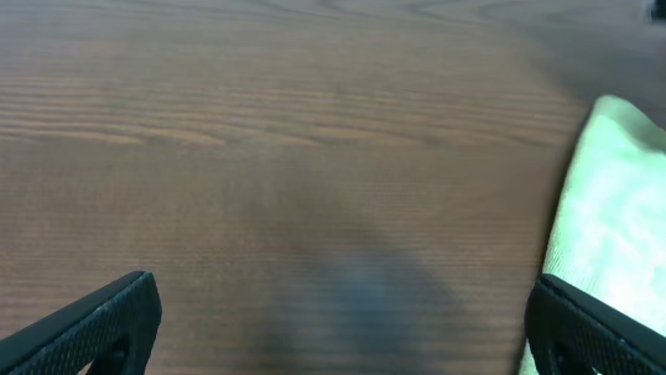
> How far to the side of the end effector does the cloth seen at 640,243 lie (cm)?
right 21.6
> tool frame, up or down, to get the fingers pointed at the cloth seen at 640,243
down
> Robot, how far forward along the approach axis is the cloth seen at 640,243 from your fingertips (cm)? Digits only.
15.7
